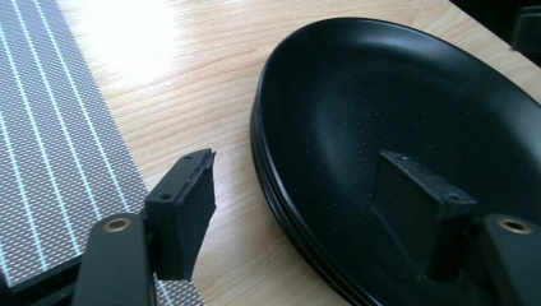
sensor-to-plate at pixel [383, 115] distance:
19.8 centimetres
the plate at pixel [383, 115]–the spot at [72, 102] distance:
20.4 centimetres
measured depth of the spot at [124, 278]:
5.0 centimetres
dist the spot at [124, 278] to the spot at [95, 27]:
22.1 centimetres
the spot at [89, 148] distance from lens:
15.4 centimetres
